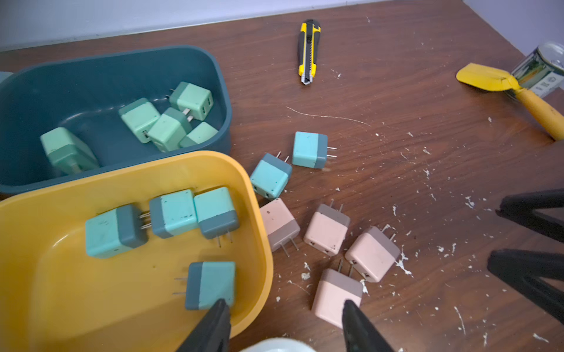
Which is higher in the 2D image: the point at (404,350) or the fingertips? The fingertips
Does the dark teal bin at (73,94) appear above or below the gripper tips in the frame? Above
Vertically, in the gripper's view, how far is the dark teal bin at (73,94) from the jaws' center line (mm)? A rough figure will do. 77 mm up
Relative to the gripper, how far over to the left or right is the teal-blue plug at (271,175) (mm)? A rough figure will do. 13 mm left
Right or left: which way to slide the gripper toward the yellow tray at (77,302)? Left
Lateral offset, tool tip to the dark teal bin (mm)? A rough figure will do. 281 mm left
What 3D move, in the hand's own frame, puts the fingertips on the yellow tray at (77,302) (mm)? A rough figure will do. 206 mm left, 94 mm down, 67 mm forward
